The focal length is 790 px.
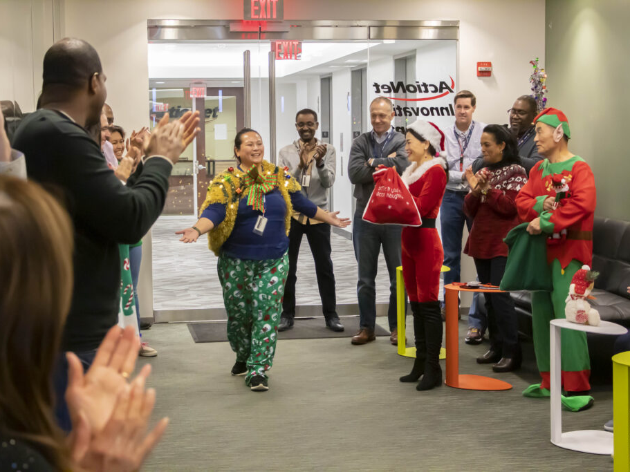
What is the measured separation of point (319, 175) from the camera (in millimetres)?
6709

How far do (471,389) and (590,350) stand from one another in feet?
2.54

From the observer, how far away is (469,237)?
5661mm

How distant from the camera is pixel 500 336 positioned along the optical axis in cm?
568

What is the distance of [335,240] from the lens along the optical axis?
7.88m

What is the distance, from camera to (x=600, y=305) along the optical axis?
5206 millimetres

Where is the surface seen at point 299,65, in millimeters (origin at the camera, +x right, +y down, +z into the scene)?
(-139, -1555, 7182)

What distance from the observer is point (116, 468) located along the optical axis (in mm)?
1094

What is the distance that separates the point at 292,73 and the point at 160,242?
195 centimetres

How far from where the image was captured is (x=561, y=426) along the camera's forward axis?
4.04 metres

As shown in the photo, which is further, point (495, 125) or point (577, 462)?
point (495, 125)

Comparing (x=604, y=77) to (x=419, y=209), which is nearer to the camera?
(x=419, y=209)

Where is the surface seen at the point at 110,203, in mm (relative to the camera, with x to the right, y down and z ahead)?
(-493, -78, 1893)

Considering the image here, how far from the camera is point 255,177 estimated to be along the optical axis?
5088 millimetres

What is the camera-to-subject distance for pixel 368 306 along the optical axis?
20.6ft

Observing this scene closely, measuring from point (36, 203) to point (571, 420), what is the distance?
13.0ft

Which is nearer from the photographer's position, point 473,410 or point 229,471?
point 229,471

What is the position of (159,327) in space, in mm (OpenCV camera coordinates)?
(-1392, 817, 7035)

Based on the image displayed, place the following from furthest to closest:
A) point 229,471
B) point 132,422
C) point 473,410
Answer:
point 473,410, point 229,471, point 132,422

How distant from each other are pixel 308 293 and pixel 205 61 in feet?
7.72

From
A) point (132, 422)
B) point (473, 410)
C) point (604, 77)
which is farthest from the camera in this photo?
point (604, 77)

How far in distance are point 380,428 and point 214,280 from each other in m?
3.49

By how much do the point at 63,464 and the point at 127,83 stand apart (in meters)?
6.28
